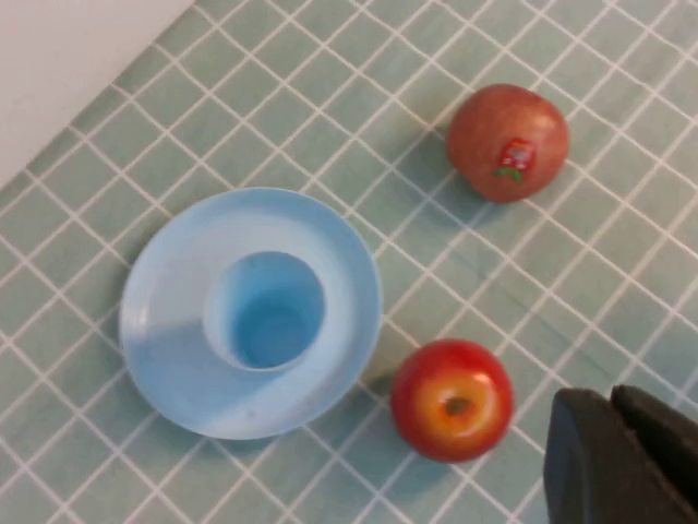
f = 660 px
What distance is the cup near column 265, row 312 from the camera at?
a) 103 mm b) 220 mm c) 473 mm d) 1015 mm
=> c) 473 mm
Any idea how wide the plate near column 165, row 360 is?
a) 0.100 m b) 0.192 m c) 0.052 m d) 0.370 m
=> b) 0.192 m
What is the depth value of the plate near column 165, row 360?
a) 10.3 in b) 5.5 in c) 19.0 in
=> c) 19.0 in
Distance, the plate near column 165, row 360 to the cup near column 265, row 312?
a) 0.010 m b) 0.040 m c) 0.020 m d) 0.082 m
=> d) 0.082 m
